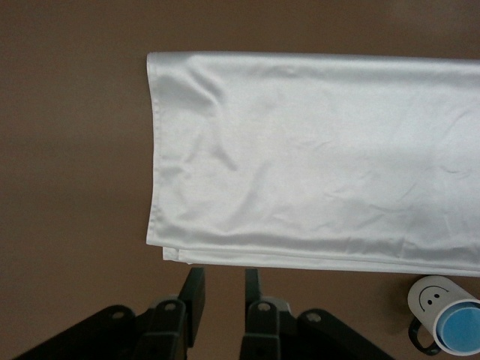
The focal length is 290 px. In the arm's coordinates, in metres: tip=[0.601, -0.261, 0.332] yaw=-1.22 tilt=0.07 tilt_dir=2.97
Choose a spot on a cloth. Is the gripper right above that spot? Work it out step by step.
Cloth: pixel (297, 160)
Where the gripper would land: (243, 191)
Gap right in the image ≈ 0.091 m
Gap up in the image ≈ 0.050 m
Image right, in the arm's axes = (cos(yaw), sin(yaw)) = (cos(-1.22), sin(-1.22)) = (0.344, -0.939)
Image up, in the arm's axes = (-sin(yaw), cos(yaw)) = (0.939, 0.344)
Move = gap right · image right + gap up · image up = 0.091 · (0.344, -0.939) + 0.050 · (0.939, 0.344) = (0.078, -0.068) m
New position = tip + move = (0.601, -0.261) + (0.078, -0.068) = (0.679, -0.329) m
Length of the move = √(0.078² + (-0.068)²) = 0.103 m
Lined up (within 0.02 m)? 0.103 ≥ 0.02, so no
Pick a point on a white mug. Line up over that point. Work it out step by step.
White mug: pixel (442, 307)
Where the gripper would land: (243, 191)
Gap right in the image ≈ 0.306 m
Gap up in the image ≈ -0.171 m
Image right, in the arm's axes = (cos(yaw), sin(yaw)) = (cos(-1.22), sin(-1.22)) = (0.344, -0.939)
Image up, in the arm's axes = (-sin(yaw), cos(yaw)) = (0.939, 0.344)
Move = gap right · image right + gap up · image up = 0.306 · (0.344, -0.939) + (-0.171) · (0.939, 0.344) = (-0.055, -0.346) m
New position = tip + move = (0.601, -0.261) + (-0.055, -0.346) = (0.546, -0.607) m
Length of the move = √((-0.055)² + (-0.346)²) = 0.350 m
Lined up before moving (within 0.02 m)? 0.350 ≥ 0.02, so no
